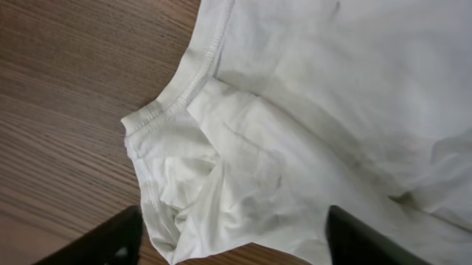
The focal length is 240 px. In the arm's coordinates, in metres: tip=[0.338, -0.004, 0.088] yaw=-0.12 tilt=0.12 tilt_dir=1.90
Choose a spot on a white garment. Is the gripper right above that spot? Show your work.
White garment: pixel (307, 118)
Where the gripper would land: (241, 138)
Error right in the image ~ 0.050 m
Error up in the image ~ 0.013 m
Image right, in the arm's axes = (cos(yaw), sin(yaw)) = (cos(-0.12), sin(-0.12)) = (0.993, -0.120)
Image up, in the arm's axes = (-sin(yaw), cos(yaw)) = (0.120, 0.993)
Move = error right * image right + error up * image up = 0.050 * (0.993, -0.120) + 0.013 * (0.120, 0.993) = (0.051, 0.007) m
Goal = tip + move = (0.338, -0.004) + (0.051, 0.007) = (0.389, 0.003) m
Length of the move = sqrt(0.051**2 + 0.007**2) = 0.051 m
Lined up (within 0.02 m)? 0.051 >= 0.02, so no
